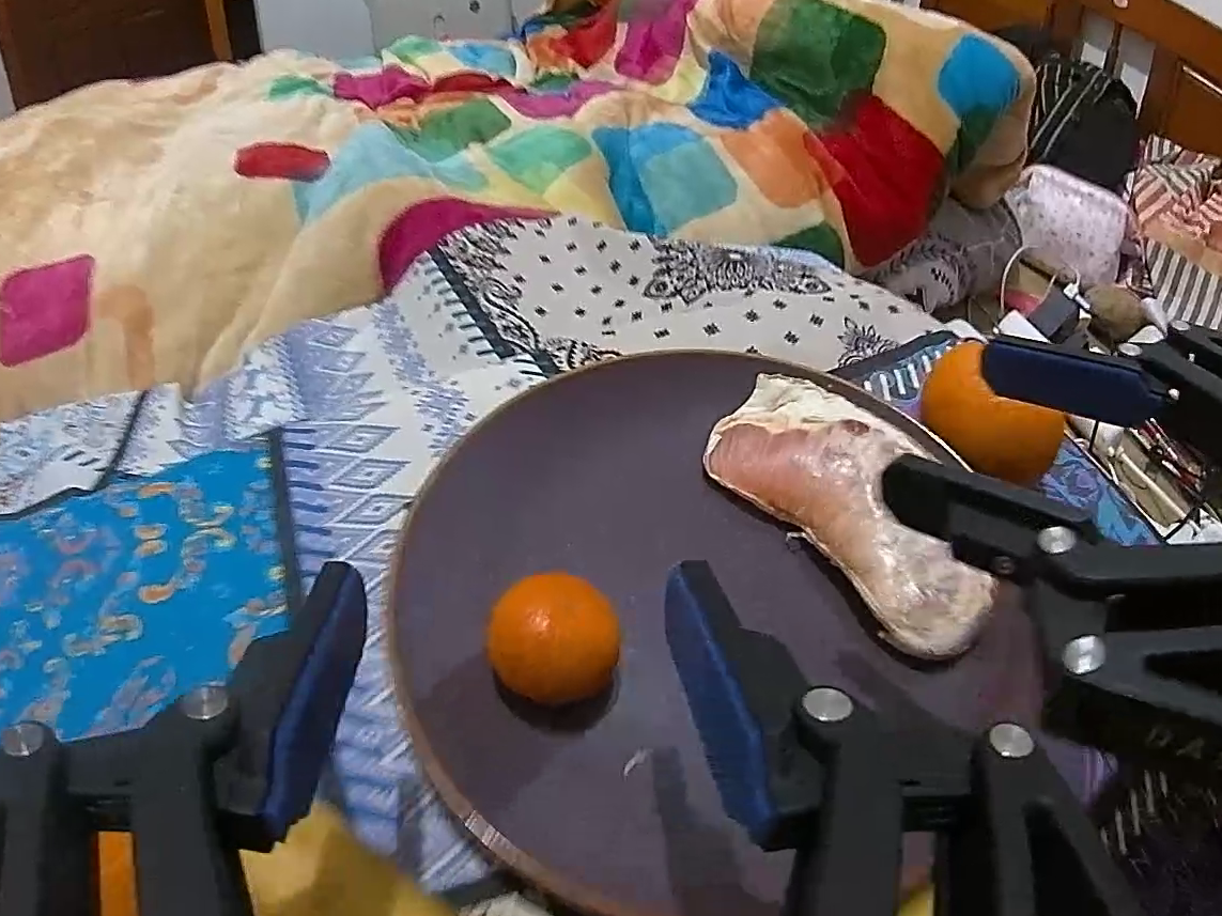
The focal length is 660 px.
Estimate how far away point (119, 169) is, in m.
0.516
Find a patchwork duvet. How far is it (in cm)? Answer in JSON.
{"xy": [517, 149], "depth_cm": 52.9}
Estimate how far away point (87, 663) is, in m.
0.173
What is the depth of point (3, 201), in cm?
43.6
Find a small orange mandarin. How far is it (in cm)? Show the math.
Location: (555, 637)
Opposite edges: (484, 640), (620, 640)
Apparent size = 620 - 484 = 136 px
True size ≈ 3.3 cm
Depth = focal length · true size / apparent size = 660 · 3.3 / 136 = 16.0 cm
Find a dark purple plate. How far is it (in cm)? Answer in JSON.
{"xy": [624, 459], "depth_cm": 22.0}
